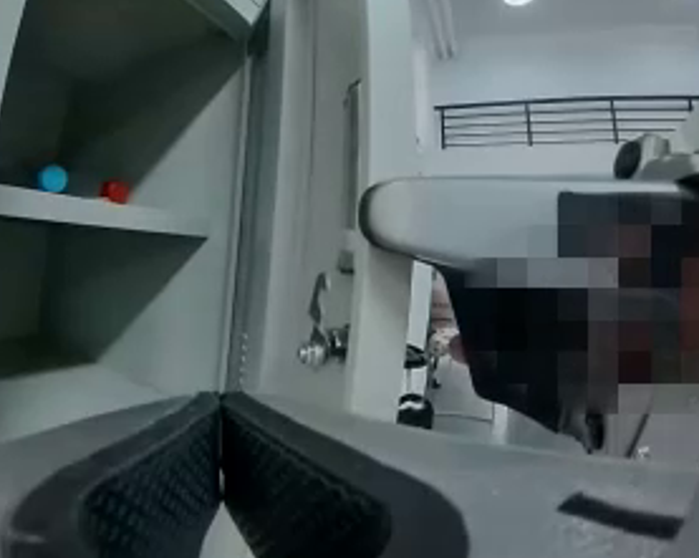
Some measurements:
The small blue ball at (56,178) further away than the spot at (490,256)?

Yes

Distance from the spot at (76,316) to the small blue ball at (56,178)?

25.0 cm

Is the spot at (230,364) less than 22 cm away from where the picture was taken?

No

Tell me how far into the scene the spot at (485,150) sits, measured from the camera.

624.8 cm

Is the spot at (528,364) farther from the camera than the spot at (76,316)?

No

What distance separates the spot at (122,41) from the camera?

35.9 cm

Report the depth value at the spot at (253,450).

9.9 cm

